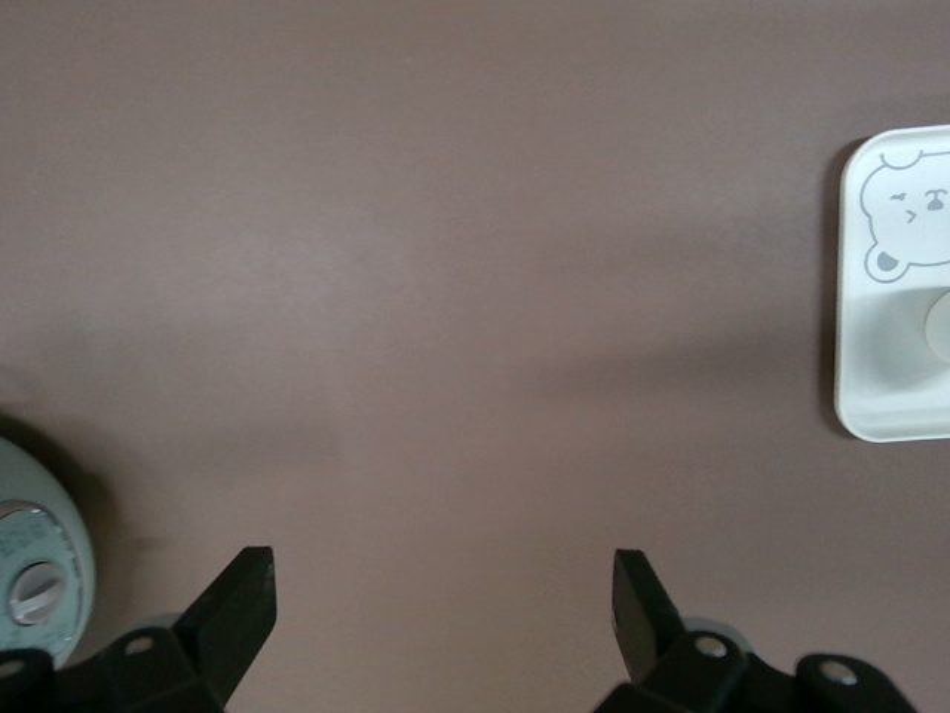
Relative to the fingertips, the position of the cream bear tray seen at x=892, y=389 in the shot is higher.
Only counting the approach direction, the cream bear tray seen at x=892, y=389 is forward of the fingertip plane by 0.267 metres.
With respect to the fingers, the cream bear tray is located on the right.
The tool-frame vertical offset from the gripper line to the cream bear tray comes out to 0.019 metres up.
